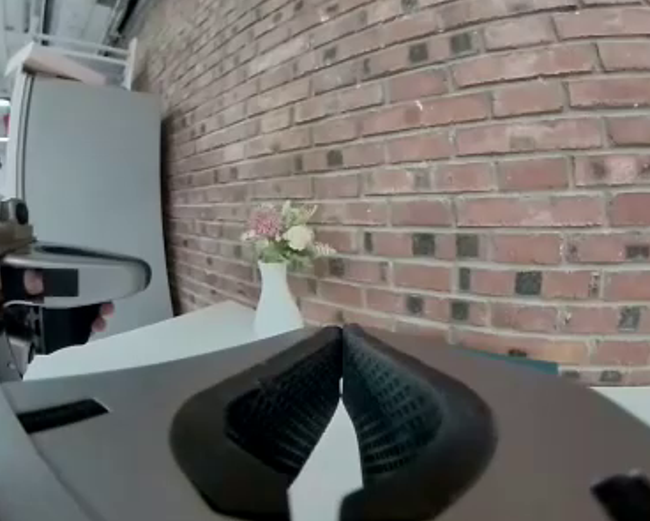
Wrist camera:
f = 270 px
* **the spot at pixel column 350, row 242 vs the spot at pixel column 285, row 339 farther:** the spot at pixel column 350, row 242
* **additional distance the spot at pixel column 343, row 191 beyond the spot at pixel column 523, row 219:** 18.6 centimetres
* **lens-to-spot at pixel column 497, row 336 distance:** 44.3 centimetres
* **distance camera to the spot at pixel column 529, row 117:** 31.5 centimetres
